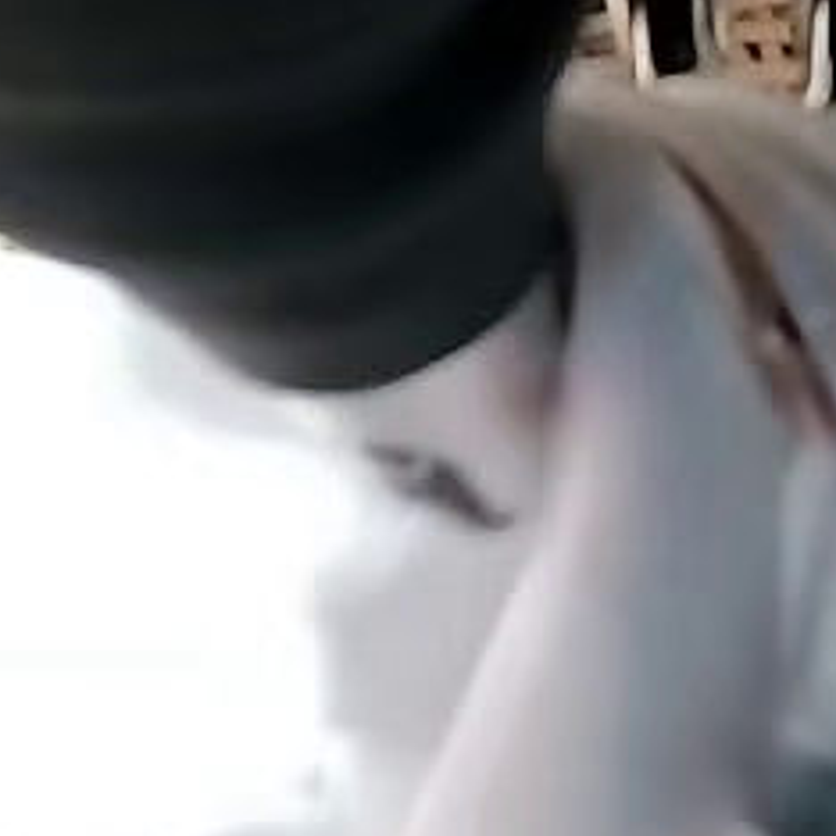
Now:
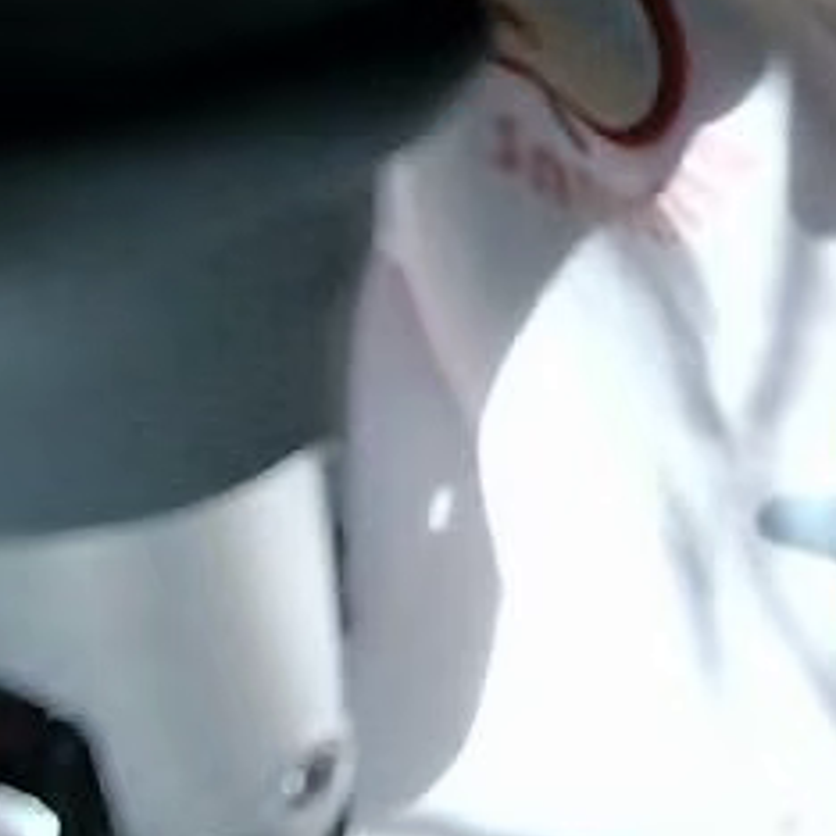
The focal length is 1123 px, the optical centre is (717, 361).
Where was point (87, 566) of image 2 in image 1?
moved
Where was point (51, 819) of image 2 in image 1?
moved
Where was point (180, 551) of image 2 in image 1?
moved
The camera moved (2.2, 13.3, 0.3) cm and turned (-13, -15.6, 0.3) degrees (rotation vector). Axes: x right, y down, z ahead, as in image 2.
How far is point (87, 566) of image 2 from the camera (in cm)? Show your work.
Match in image 1: it moved, so can't triangulate
Estimated depth ≈ 6.1 cm
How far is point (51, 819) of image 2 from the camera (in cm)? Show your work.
Match in image 1: it moved, so can't triangulate
Estimated depth ≈ 6.8 cm
